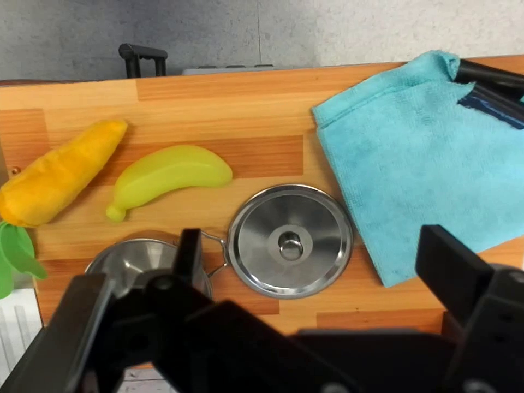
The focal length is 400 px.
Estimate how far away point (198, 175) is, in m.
0.283
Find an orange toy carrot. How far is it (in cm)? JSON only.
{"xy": [61, 171], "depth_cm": 27.5}
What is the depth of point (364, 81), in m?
0.275
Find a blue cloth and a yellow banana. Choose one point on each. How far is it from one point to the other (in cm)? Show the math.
Blue cloth: pixel (441, 164), depth ≈ 27.9 cm
Yellow banana: pixel (171, 174), depth ≈ 28.1 cm
Difference in the image plane ≈ 18.9 cm
Depth difference = 28.1 − 27.9 = 0.2 cm
Total distance = √(difference in the image plane² + depth difference²) = √(18.9² + 0.2²) = 18.9 cm
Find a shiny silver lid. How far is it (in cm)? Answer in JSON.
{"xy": [291, 245], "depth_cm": 31.5}
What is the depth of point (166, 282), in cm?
11.4
